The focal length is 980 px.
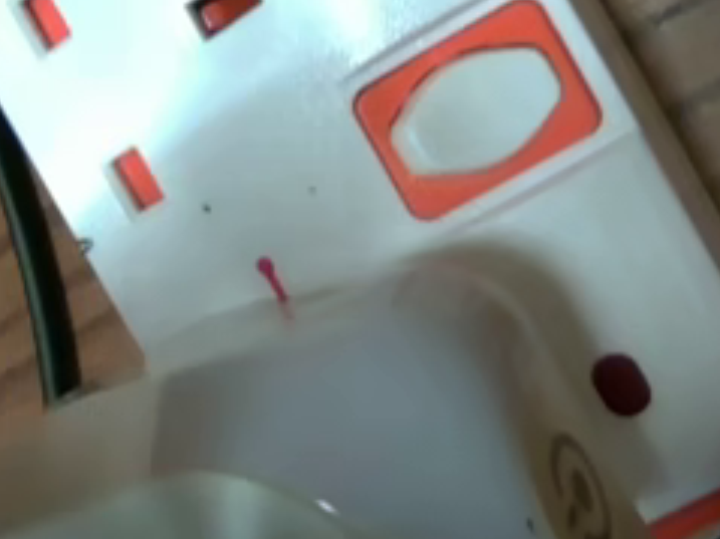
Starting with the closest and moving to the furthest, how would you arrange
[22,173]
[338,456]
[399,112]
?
[338,456] < [399,112] < [22,173]

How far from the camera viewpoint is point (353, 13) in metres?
0.099

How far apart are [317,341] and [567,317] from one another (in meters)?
0.031

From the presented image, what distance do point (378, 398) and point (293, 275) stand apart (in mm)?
34

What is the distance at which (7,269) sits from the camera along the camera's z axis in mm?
162

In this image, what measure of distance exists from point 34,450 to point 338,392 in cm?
3.6

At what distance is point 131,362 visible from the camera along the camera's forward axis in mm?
159

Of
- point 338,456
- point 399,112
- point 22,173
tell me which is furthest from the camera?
point 22,173

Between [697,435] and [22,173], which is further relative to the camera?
[22,173]

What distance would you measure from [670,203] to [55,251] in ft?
0.321

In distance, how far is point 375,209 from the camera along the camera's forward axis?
0.343 ft

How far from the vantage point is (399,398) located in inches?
3.10

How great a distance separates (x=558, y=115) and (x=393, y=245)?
0.022 m

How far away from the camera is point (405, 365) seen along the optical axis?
80 millimetres

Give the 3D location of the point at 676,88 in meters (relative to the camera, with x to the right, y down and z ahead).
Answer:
(0.037, -0.021, 0.115)

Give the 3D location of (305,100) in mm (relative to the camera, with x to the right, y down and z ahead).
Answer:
(-6, -18, 103)

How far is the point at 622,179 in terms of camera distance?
0.331ft

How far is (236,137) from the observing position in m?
0.108

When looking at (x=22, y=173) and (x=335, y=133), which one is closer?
(x=335, y=133)

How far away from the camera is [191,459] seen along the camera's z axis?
0.083m

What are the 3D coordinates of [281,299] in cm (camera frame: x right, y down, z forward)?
(-0.9, 0.3, 11.2)

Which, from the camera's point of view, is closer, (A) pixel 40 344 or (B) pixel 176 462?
(B) pixel 176 462

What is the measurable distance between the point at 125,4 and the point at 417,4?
35 millimetres
